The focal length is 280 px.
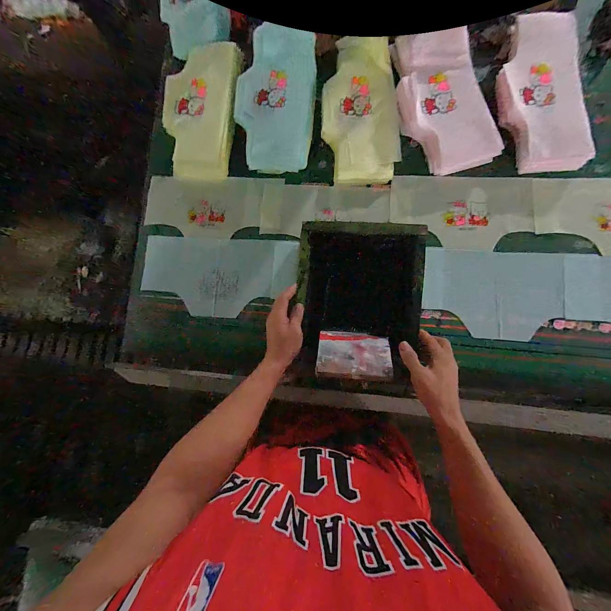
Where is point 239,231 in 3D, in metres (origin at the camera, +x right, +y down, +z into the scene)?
(-0.141, -0.160, 0.595)

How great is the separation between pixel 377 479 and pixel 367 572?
0.559 feet

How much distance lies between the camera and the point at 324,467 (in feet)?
1.272

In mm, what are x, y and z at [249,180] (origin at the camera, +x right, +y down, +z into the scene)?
(-120, -268, 595)

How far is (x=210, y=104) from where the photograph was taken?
59.5 cm

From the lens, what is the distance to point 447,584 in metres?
0.237

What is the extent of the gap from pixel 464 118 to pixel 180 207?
0.594 metres

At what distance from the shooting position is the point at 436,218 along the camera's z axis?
1.795 feet

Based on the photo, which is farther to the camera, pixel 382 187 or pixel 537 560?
pixel 382 187

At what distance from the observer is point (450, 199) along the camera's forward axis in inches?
21.42

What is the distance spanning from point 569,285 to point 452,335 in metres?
0.228

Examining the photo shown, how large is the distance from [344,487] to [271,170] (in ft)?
1.932

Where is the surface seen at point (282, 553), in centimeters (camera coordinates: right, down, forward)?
(-1.9, 20.3, 22.6)

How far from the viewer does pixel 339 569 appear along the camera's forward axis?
235mm

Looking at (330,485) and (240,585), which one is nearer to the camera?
(240,585)

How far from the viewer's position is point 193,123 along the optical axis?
592 millimetres

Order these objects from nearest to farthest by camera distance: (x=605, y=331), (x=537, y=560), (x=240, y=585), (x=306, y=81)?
(x=240, y=585) < (x=537, y=560) < (x=605, y=331) < (x=306, y=81)

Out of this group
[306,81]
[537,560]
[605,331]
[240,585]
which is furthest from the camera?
[306,81]

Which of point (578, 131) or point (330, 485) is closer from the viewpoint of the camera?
point (330, 485)

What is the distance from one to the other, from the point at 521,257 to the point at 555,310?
0.364 ft

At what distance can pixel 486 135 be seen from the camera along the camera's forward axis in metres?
0.517

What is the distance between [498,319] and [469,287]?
7.8 centimetres

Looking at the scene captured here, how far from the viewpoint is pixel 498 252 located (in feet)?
1.746
